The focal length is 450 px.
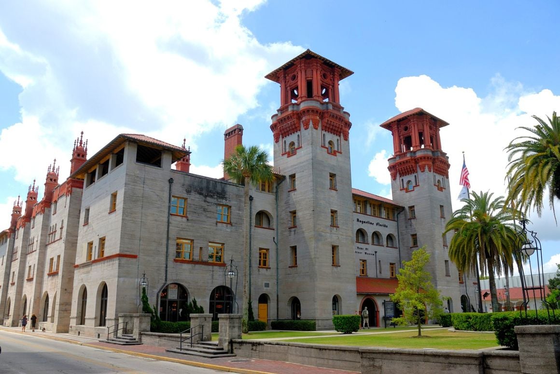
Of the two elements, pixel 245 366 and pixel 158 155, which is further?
pixel 158 155

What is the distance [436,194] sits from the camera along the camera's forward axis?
5388cm

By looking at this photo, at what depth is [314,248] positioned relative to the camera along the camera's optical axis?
39281 millimetres

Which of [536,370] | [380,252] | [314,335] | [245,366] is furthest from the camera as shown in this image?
[380,252]

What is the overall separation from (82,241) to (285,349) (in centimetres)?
2750

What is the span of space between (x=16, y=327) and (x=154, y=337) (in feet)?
127

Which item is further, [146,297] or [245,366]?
[146,297]

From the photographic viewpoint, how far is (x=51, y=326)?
43.1 meters

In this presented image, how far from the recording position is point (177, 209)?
3706 centimetres

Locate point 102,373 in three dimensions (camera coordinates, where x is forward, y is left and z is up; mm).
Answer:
(15805, 6255, -6578)

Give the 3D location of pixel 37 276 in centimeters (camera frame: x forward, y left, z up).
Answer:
(5166, 2795, -1032)

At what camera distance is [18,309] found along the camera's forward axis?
57.3m

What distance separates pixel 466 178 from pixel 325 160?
48.6 feet

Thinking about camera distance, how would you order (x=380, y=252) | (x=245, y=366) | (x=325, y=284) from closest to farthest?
(x=245, y=366)
(x=325, y=284)
(x=380, y=252)

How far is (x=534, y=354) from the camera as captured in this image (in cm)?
1086

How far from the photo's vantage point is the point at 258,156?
35094mm

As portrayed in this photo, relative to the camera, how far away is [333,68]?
46.3 metres

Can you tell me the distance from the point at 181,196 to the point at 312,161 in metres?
12.2

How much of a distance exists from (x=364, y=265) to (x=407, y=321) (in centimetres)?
2225

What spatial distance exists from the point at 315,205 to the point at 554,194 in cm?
2113

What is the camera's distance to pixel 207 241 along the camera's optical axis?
3797cm

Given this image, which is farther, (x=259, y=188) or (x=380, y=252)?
(x=380, y=252)

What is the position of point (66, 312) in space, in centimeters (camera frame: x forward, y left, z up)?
(4212, 2007, -1182)
